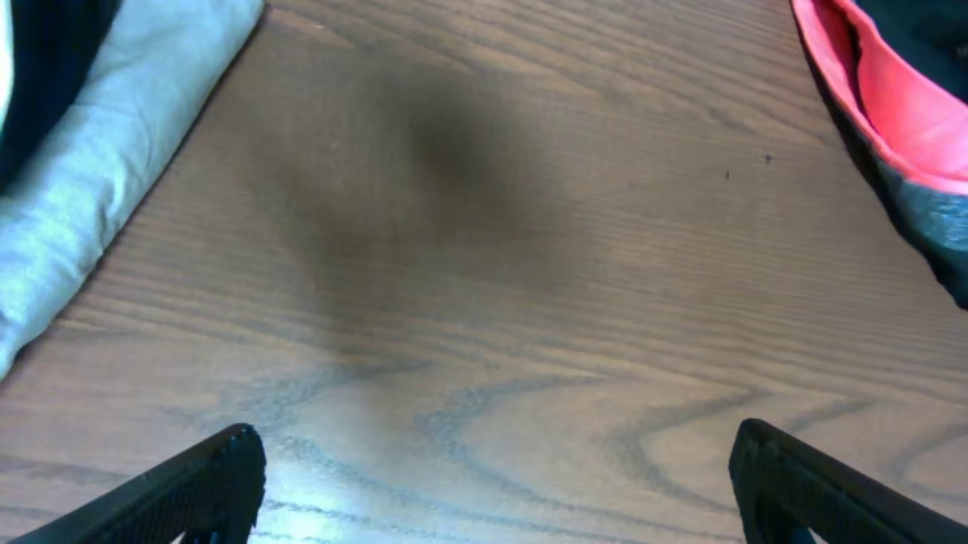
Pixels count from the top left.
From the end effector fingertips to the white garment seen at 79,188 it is 237 millimeters.
